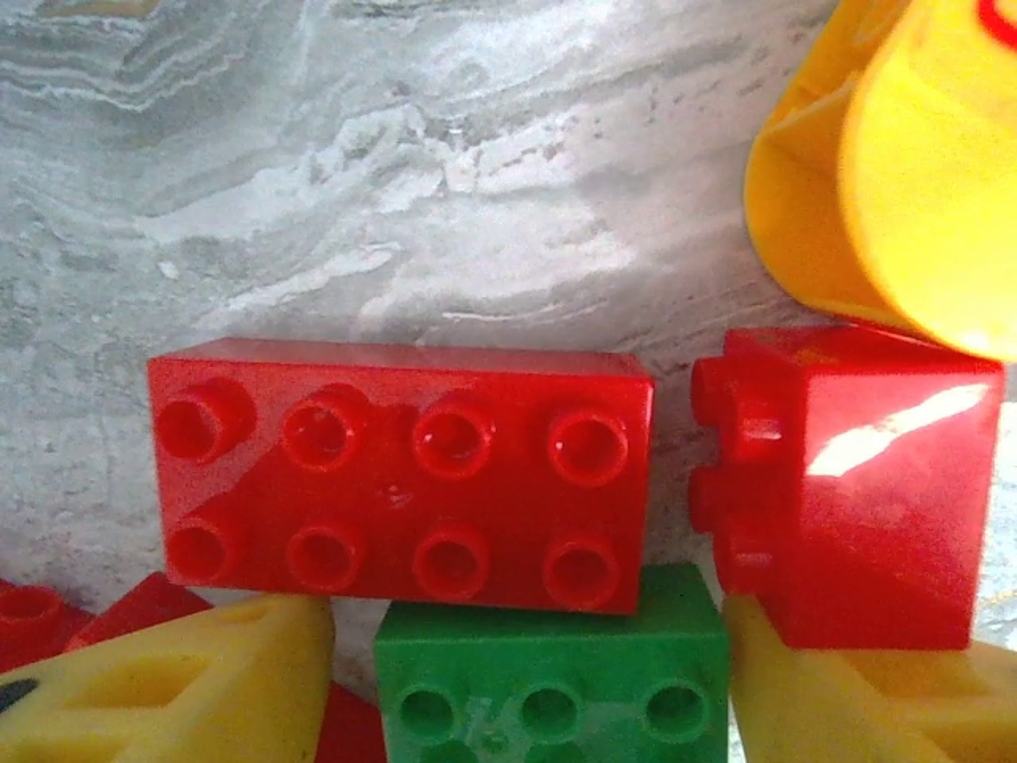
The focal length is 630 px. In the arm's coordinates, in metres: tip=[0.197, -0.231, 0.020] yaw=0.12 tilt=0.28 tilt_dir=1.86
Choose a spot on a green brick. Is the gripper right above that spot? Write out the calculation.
Green brick: at (549, 684)
Where the gripper would land: (525, 617)
Gap right in the picture ≈ 0.004 m
Gap up in the picture ≈ 0.000 m
Picture right, in the arm's axes = (cos(yaw), sin(yaw)) = (cos(0.12), sin(0.12)) = (0.993, 0.120)
Picture up, in the arm's axes = (-sin(yaw), cos(yaw)) = (-0.120, 0.993)
Move = gap right × picture right + gap up × picture up = 0.004 × (0.993, 0.120) + 0.000 × (-0.120, 0.993) = (0.004, 0.000) m
Target = tip + move = (0.197, -0.231) + (0.004, 0.000) = (0.201, -0.231) m
Distance to move = √(0.004² + 0.000²) = 0.004 m
Lined up (within 0.02 m)? 0.004 < 0.02, so yes
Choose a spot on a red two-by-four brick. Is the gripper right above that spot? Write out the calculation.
Red two-by-four brick: at (398, 477)
Where the gripper would land: (525, 617)
Gap right in the picture ≈ -0.015 m
Gap up in the picture ≈ 0.025 m
Picture right, in the arm's axes = (cos(yaw), sin(yaw)) = (cos(0.12), sin(0.12)) = (0.993, 0.120)
Picture up, in the arm's axes = (-sin(yaw), cos(yaw)) = (-0.120, 0.993)
Move = gap right × picture right + gap up × picture up = -0.015 × (0.993, 0.120) + 0.025 × (-0.120, 0.993) = (-0.018, 0.023) m
Target = tip + move = (0.197, -0.231) + (-0.018, 0.023) = (0.179, -0.208) m
Distance to move = √((-0.018)² + 0.023²) = 0.029 m
Lined up (within 0.02 m)? 0.029 ≥ 0.02, so no
